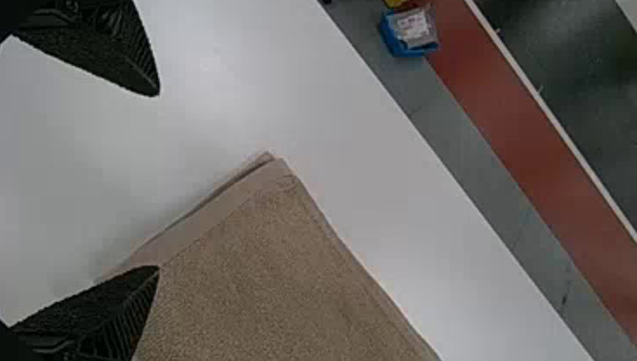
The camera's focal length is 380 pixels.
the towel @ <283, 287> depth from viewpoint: 0.27 metres
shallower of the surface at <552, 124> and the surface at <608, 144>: The surface at <552, 124>
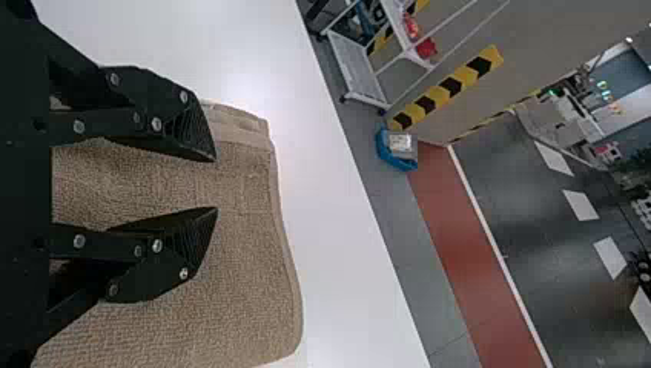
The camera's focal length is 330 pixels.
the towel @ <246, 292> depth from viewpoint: 0.23 metres
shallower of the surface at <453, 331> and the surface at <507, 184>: The surface at <453, 331>
